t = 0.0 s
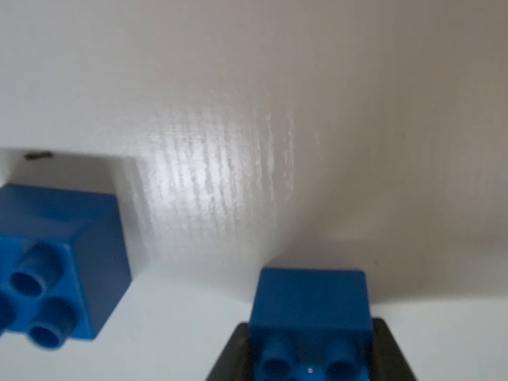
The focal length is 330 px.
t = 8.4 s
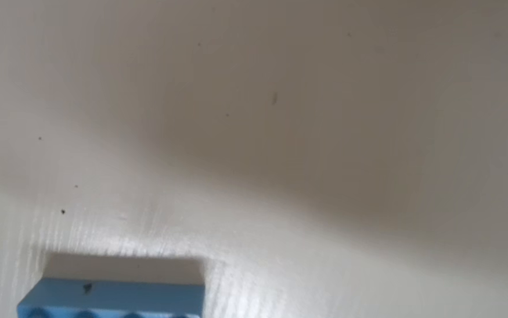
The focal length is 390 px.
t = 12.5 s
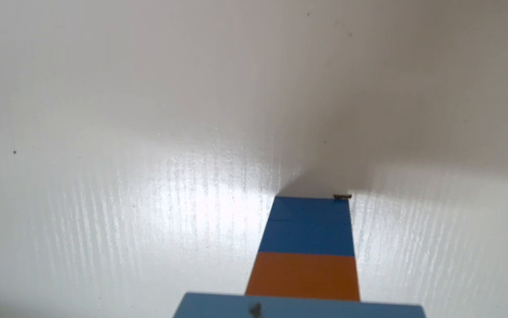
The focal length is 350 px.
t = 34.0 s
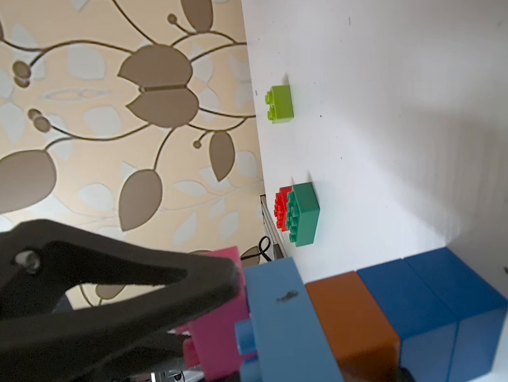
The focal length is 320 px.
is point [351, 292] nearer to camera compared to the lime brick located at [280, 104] yep
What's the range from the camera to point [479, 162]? ~0.084 m
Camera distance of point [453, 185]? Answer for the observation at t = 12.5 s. ~0.134 m
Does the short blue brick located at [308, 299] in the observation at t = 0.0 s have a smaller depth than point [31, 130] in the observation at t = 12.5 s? yep
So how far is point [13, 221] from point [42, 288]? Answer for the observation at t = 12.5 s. ~0.033 m
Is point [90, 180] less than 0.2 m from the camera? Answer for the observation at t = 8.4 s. yep
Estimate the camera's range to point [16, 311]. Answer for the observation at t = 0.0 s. ~0.096 m
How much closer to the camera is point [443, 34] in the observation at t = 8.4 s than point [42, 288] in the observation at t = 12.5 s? 0.046 m
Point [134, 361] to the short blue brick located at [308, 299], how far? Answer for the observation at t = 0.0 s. ~0.077 m
